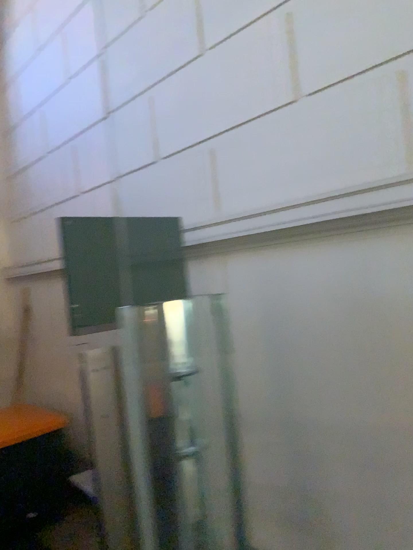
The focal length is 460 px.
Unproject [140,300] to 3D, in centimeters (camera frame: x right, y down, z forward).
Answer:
(-29, 14, 202)

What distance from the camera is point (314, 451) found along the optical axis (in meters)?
1.84

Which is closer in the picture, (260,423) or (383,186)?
(383,186)

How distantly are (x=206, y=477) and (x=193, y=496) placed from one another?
106 mm

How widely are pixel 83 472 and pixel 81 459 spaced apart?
144 centimetres

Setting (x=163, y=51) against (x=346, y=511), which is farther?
(x=163, y=51)

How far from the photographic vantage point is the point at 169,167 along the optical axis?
236 cm

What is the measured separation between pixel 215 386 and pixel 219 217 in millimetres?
787

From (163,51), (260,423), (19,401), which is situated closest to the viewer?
(260,423)

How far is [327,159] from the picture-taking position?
5.67 feet

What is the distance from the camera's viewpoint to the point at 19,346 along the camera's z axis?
3799 mm

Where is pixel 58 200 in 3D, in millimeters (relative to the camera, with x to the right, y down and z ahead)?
(-1043, -490, 3244)

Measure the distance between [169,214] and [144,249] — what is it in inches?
23.5

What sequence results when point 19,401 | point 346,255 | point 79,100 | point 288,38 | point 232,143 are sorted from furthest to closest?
point 19,401, point 79,100, point 232,143, point 288,38, point 346,255

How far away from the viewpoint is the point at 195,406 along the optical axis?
2.18 metres

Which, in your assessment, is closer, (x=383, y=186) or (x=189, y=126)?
(x=383, y=186)

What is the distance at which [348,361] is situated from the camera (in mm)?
1709

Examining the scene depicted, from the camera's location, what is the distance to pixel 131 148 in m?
2.62

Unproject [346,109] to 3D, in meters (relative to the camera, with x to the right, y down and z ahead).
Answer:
(0.51, -0.58, 1.65)

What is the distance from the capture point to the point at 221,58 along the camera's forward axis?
2.11 metres

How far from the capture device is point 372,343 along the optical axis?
64.4 inches

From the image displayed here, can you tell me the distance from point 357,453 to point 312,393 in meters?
0.27

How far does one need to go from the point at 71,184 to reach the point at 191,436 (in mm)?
1856
